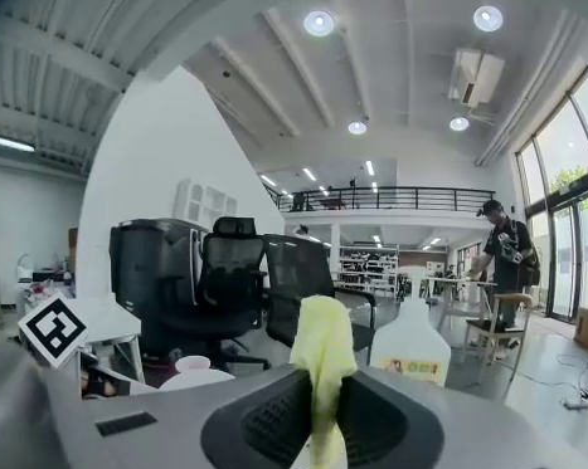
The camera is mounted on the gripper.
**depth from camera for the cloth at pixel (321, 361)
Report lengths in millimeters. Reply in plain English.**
The range from the camera to the cloth at pixel (321, 361) is 85 millimeters.

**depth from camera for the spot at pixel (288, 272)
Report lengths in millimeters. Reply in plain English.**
The range from the camera to the spot at pixel (288, 272) is 1102 millimeters.

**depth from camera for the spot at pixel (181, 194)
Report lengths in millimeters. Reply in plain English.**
The range from the camera to the spot at pixel (181, 194) is 2580 millimeters.

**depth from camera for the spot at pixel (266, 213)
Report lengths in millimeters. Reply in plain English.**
The range from the camera to the spot at pixel (266, 213) is 4301 millimeters.

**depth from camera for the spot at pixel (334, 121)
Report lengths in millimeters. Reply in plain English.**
The range from the camera to the spot at pixel (334, 121) is 6259 millimeters.

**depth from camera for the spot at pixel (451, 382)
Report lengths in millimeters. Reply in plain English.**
The range from the camera to the spot at pixel (451, 382) is 781 millimeters.

